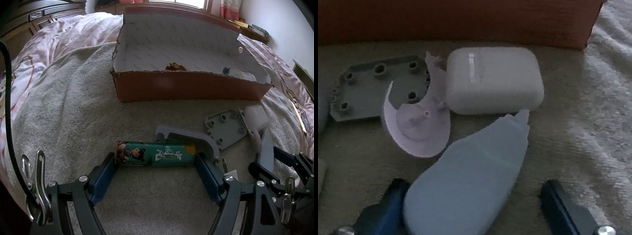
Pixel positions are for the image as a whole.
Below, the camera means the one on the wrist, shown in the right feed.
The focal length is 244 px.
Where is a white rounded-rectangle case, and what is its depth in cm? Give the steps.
Position in the image: (493, 86)
Edges: (447, 81), (541, 79)
Size in pixels = sqrt((541 - 447)**2 + (81 - 79)**2) = 94 px
Physical size ~ 5.2 cm
Distance = focal length * physical size / size in pixels = 244 * 5.2 / 94 = 13.5 cm
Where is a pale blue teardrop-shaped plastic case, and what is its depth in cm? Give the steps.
Position in the image: (461, 189)
Edges: (446, 150), (502, 206)
Size in pixels = sqrt((502 - 446)**2 + (206 - 150)**2) = 79 px
Physical size ~ 3.7 cm
Distance = focal length * physical size / size in pixels = 244 * 3.7 / 79 = 11.4 cm
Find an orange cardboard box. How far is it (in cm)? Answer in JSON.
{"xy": [444, 20], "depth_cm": 15.2}
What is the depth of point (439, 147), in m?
0.12
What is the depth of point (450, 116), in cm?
13.9
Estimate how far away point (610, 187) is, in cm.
11.4
